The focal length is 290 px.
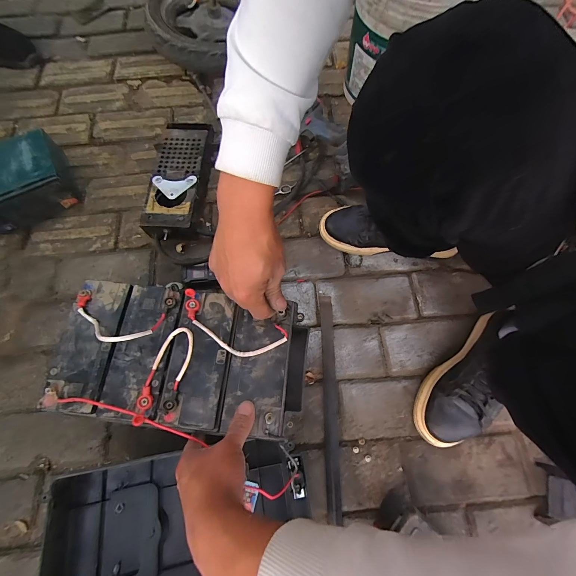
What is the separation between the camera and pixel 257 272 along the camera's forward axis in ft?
1.012

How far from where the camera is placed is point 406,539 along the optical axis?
0.170m

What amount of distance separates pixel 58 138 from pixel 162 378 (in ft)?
2.301

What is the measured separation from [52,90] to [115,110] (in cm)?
18.4

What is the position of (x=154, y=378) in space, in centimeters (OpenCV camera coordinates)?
(-17.0, 11.5, 37.2)

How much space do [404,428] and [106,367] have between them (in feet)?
1.569

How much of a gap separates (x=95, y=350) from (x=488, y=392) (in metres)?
0.578

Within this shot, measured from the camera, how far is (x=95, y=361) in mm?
382

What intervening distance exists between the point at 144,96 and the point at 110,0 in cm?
40.8

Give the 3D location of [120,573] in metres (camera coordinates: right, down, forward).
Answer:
(-0.224, 0.383, 0.393)

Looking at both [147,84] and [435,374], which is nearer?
[435,374]

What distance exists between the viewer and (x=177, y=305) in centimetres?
41.0

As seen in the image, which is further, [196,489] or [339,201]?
[339,201]

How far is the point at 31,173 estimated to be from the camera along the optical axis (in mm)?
593

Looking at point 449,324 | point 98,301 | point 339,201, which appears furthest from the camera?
point 339,201

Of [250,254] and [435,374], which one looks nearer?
[250,254]

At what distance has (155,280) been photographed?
1.993 ft

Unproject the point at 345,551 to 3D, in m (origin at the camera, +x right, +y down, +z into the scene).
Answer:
(0.034, 0.153, 0.171)

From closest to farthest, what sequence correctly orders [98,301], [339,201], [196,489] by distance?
[196,489], [98,301], [339,201]

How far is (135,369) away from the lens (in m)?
0.378

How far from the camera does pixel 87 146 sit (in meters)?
0.716

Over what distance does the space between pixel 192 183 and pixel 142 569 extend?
2.071 ft

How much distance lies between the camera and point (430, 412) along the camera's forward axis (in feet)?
1.580
